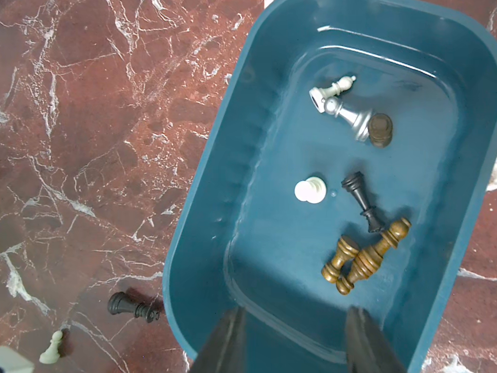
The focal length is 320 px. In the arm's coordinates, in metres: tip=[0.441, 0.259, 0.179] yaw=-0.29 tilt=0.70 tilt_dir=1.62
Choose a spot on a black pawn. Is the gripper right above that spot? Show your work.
Black pawn: pixel (353, 183)
Going straight down, the gripper lands at: (347, 257)
Error right in the image ~ 0.005 m
Error up in the image ~ 0.049 m
Image right, in the arm's axes = (cos(yaw), sin(yaw)) = (cos(-0.29), sin(-0.29)) = (0.958, -0.286)
Image up, in the arm's axes = (-sin(yaw), cos(yaw)) = (0.286, 0.958)
Move = error right * image right + error up * image up = 0.005 * (0.958, -0.286) + 0.049 * (0.286, 0.958) = (0.019, 0.046) m
Goal = tip + move = (0.441, 0.259) + (0.019, 0.046) = (0.460, 0.305) m
Length of the move = sqrt(0.019**2 + 0.046**2) = 0.050 m
Lined up (within 0.02 m)? 0.050 >= 0.02, so no
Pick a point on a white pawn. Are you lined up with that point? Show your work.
White pawn: pixel (50, 357)
Going straight down, the gripper lands at: (347, 257)
Error right in the image ~ -0.285 m
Error up in the image ~ -0.102 m
Image right, in the arm's axes = (cos(yaw), sin(yaw)) = (cos(-0.29), sin(-0.29)) = (0.958, -0.286)
Image up, in the arm's axes = (-sin(yaw), cos(yaw)) = (0.286, 0.958)
Move = error right * image right + error up * image up = -0.285 * (0.958, -0.286) + (-0.102) * (0.286, 0.958) = (-0.302, -0.016) m
Goal = tip + move = (0.441, 0.259) + (-0.302, -0.016) = (0.139, 0.243) m
Length of the move = sqrt((-0.302)**2 + (-0.016)**2) = 0.302 m
Lined up (within 0.02 m)? 0.302 >= 0.02, so no
